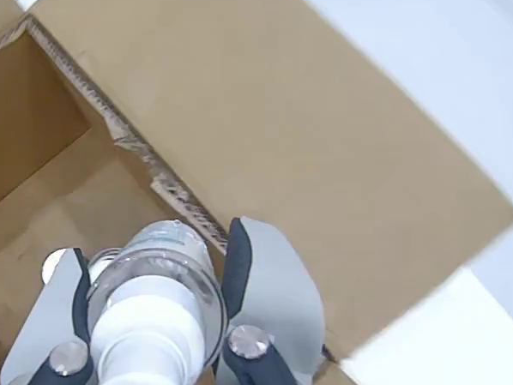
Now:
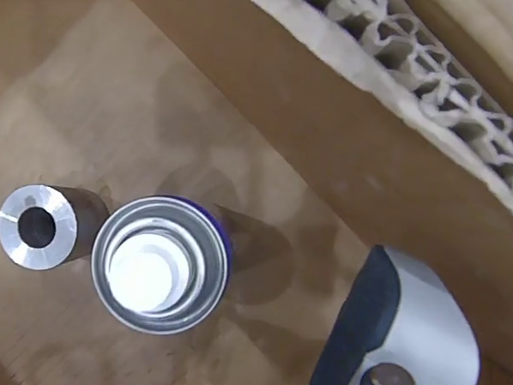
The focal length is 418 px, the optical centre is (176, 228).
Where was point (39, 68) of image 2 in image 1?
[72, 193]
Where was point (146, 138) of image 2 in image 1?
[124, 235]
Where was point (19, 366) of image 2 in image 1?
hidden
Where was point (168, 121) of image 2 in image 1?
[137, 227]
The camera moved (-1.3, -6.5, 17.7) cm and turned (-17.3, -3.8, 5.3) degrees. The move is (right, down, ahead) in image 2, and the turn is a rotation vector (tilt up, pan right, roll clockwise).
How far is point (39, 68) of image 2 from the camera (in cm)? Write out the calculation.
Same point in image 1: (72, 193)
Lens distortion: small
Corrected for the turn = (72, 193) rotated by (17.3, 3.8, -5.3) degrees = (86, 70)
Parallax in x = 86 − 39 = 47 px
Pixels from centre = 86 − 176 = -90 px
Depth = (focal length × move right − pixels from centre × move ahead) / parallax = (418 × (-1.3) − (-90) × 17.7) / 47 = (-543.4 − (-1593)) / 47 = 1049.6 / 47 = 22.3 cm
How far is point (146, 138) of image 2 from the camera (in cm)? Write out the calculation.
Same point in image 1: (124, 235)
Lens distortion: small
Corrected for the turn = (124, 235) rotated by (17.3, 3.8, -5.3) degrees = (146, 110)
Parallax in y = 110 − 138 = -28 px
Pixels from centre = 110 − 228 = -118 px
Depth = (focal length × move down − pixels from centre × move ahead) / parallax = (418 × (-6.5) − (-118) × 17.7) / (-28) = (-2717 − (-2088.6)) / (-28) = -628.4 / (-28) = 22.4 cm
